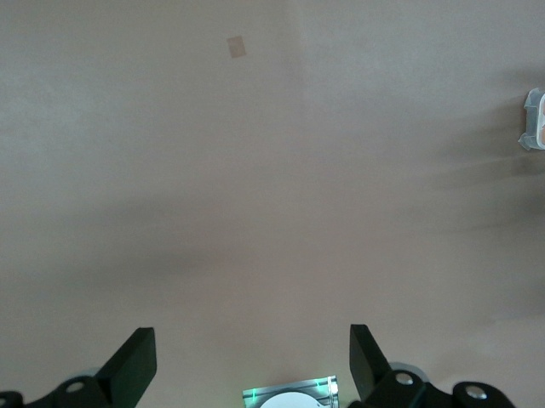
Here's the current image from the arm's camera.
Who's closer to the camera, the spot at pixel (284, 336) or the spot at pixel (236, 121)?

the spot at pixel (236, 121)

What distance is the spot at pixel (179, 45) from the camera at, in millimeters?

503 mm

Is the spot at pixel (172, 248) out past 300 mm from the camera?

yes

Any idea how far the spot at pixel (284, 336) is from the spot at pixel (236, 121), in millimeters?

413 mm

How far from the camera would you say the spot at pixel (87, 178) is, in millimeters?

541 mm

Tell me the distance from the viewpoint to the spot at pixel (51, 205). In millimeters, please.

547 mm

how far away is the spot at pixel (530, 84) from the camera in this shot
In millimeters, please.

558 mm

